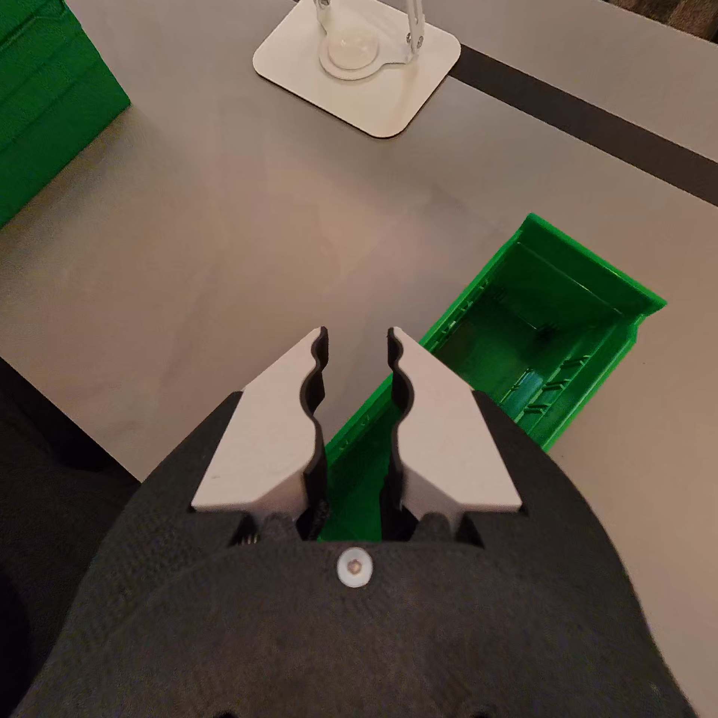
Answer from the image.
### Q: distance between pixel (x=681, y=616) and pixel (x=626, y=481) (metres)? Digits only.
0.108

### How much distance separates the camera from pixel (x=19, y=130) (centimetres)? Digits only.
33.4

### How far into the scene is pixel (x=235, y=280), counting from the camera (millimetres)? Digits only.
335

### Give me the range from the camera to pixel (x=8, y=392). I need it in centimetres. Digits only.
33.4

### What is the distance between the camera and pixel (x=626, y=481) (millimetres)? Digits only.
269

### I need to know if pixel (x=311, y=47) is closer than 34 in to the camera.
yes

